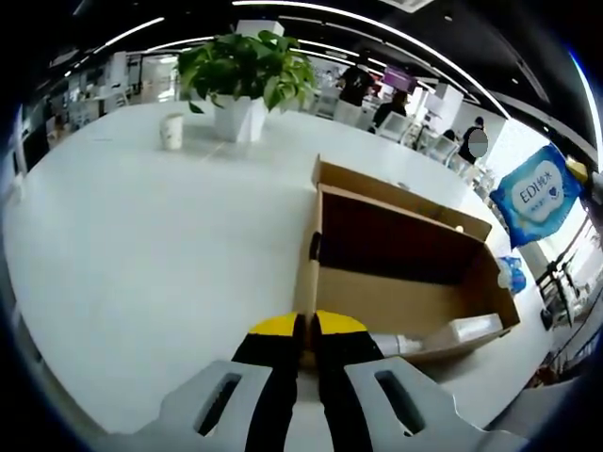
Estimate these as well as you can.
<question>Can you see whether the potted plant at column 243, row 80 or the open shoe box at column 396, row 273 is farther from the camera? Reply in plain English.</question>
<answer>The farther one is the potted plant.</answer>
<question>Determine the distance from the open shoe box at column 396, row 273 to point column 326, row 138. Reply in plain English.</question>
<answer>Close to 54.1 centimetres.</answer>
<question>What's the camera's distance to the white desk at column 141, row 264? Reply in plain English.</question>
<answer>That's 17.5 centimetres.</answer>
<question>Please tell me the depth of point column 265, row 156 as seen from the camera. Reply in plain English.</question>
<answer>43.5 centimetres or so.</answer>
